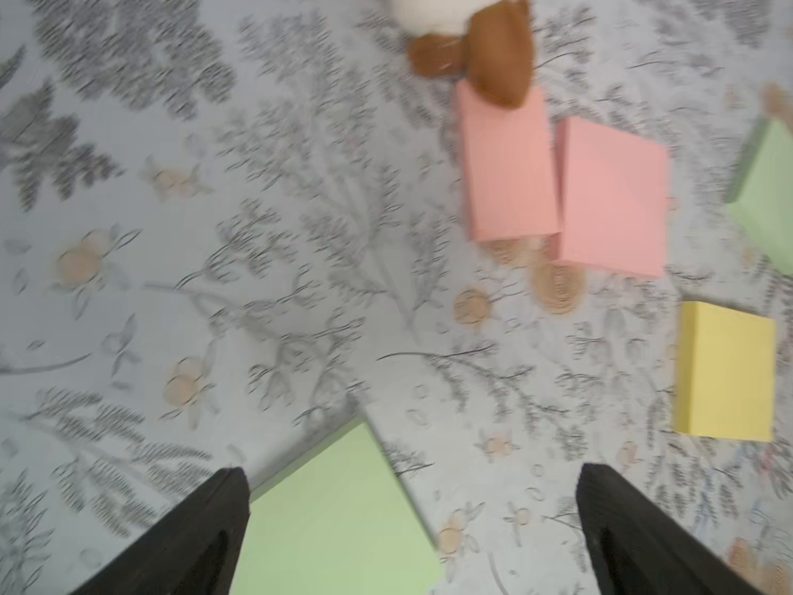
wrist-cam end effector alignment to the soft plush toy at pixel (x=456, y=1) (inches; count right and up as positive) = (0.9, 4.7)
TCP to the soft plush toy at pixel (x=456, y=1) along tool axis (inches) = 5.2
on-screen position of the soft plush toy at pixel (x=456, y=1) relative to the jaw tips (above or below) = above
